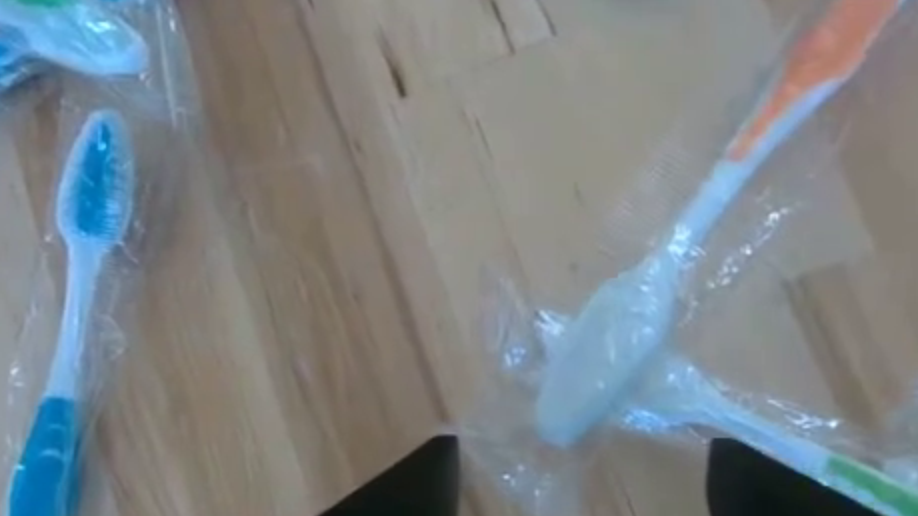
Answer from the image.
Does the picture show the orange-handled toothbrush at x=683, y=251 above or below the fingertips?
above
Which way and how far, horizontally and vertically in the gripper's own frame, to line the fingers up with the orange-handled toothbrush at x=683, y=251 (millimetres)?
right by 23 mm, up by 28 mm
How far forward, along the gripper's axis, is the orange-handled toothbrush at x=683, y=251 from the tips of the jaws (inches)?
1.5 in
